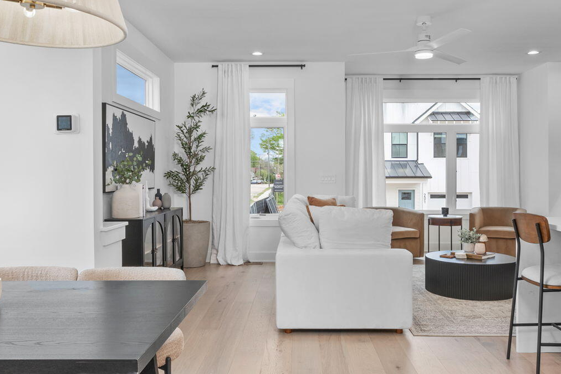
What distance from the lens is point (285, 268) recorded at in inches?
158

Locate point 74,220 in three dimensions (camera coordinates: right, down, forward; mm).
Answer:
(-1177, 188, 3268)

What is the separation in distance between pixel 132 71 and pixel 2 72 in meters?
2.64

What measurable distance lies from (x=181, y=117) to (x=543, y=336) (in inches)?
202

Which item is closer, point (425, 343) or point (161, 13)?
point (425, 343)

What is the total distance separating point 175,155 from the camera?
7089 mm

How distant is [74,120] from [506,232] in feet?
17.1

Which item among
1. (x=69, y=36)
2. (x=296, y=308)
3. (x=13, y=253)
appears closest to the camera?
(x=69, y=36)

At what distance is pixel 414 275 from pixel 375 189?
6.02 ft

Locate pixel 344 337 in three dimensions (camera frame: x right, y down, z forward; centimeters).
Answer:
(46, 106, 393)

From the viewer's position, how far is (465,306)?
475 centimetres

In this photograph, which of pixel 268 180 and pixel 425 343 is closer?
pixel 425 343

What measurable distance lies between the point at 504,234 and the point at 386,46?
104 inches

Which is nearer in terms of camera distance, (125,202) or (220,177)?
(125,202)

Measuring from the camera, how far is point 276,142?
292 inches

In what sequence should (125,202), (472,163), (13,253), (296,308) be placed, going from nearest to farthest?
1. (13,253)
2. (296,308)
3. (125,202)
4. (472,163)

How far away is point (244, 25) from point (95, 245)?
9.86 feet

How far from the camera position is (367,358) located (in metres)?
3.46

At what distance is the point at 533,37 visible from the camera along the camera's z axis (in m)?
5.78

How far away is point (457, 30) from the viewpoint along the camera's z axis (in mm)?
4816

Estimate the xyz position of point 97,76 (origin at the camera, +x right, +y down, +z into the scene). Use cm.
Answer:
(-110, -67, 344)

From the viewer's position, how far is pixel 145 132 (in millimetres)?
6141

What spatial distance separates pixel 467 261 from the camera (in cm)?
485
